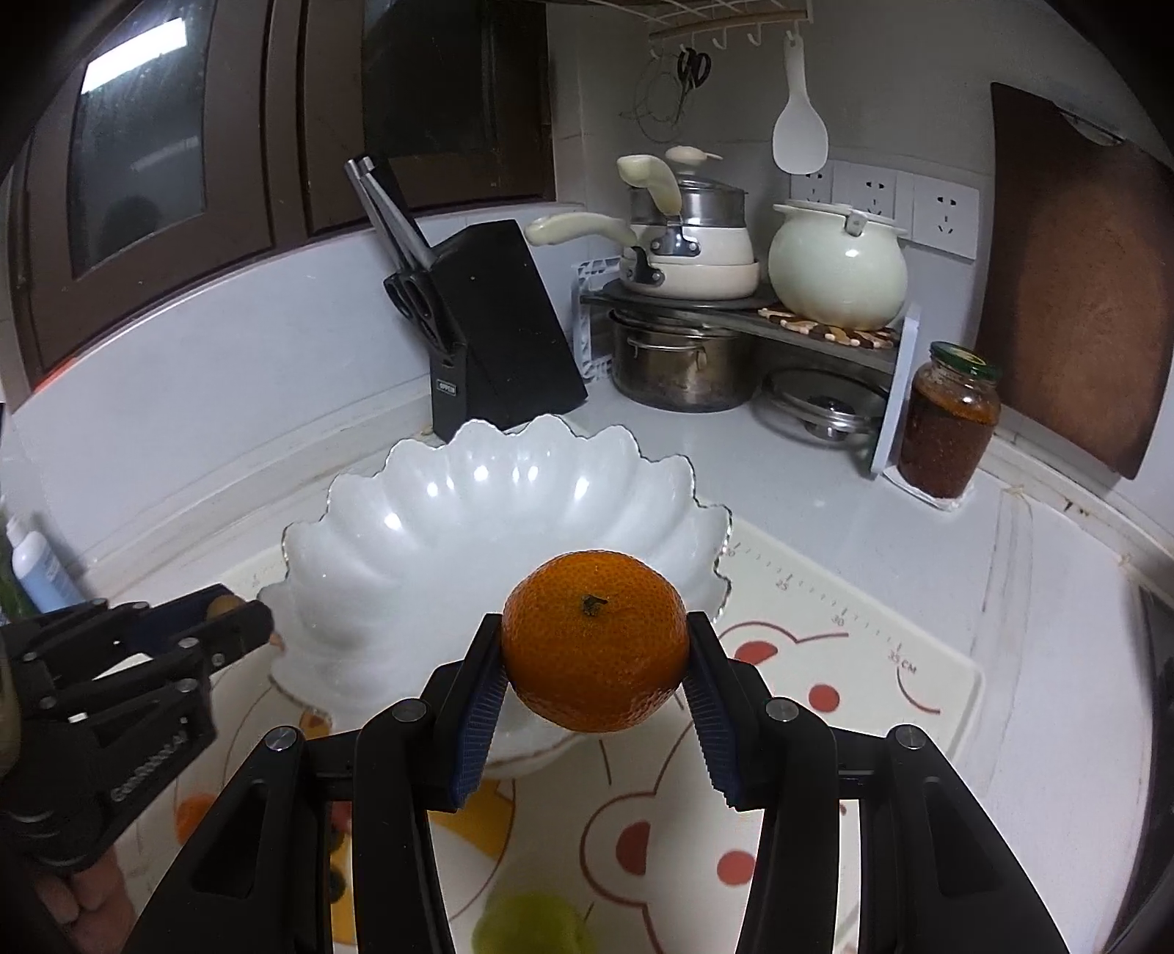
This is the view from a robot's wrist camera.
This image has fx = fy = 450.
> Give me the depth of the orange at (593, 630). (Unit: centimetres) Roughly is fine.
roughly 9 cm
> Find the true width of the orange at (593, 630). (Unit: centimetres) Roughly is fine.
roughly 4 cm
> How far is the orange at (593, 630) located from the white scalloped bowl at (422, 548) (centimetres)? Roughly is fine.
roughly 28 cm
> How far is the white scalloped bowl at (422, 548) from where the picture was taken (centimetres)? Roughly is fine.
roughly 33 cm
